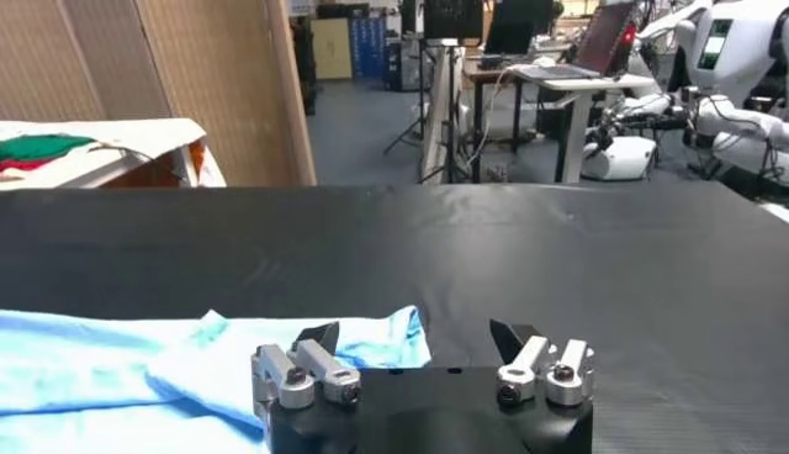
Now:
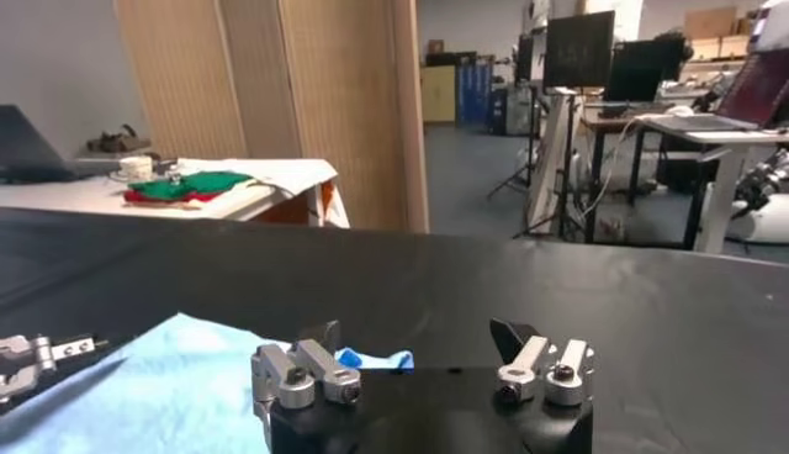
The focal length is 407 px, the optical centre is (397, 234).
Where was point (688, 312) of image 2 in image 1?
[505, 236]
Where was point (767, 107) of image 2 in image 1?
[606, 57]
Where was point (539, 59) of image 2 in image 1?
[419, 10]
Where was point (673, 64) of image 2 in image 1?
[544, 19]
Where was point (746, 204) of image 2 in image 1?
[596, 145]
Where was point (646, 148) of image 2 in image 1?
[526, 99]
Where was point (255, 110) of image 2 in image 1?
[107, 65]
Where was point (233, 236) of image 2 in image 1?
[67, 204]
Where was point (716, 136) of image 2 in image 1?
[568, 83]
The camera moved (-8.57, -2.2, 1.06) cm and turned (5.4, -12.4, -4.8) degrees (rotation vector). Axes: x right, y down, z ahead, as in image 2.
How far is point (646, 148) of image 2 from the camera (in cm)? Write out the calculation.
Match in image 1: (526, 99)
Lens distortion: small
With the camera's turn undone = (526, 99) rotated by (-5.4, 12.4, 4.8) degrees = (637, 145)
Parallax in x = 637 − 646 = -9 px, too small to triangulate
Depth by eye ≈ 379.4 cm
